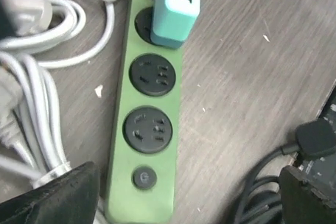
Lateral shift needed to align the end effector with the long green plastic socket strip at x=140, y=138? In m, please.
left: 0.035

how far till the fingertips are even with the long green plastic socket strip at x=140, y=138
In m, please. Number only.
0.060

